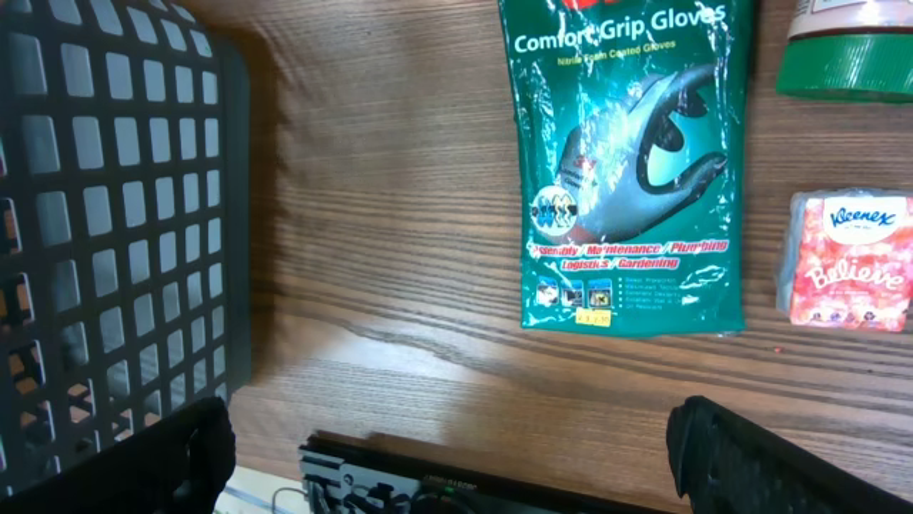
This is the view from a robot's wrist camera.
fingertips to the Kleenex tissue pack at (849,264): 26.0 centimetres
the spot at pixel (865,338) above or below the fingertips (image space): above
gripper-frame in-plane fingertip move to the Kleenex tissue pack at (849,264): 21.0 centimetres right and 3.9 centimetres down
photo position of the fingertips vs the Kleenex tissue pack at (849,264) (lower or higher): lower
